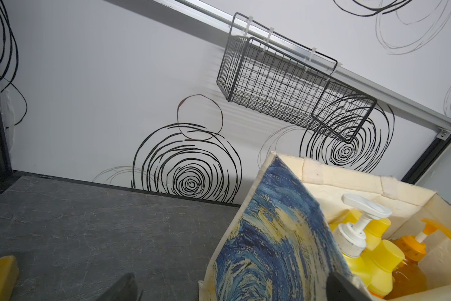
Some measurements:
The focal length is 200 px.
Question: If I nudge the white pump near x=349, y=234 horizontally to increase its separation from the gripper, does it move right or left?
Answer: right

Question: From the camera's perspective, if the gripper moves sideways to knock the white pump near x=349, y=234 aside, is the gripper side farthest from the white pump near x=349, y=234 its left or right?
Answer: left

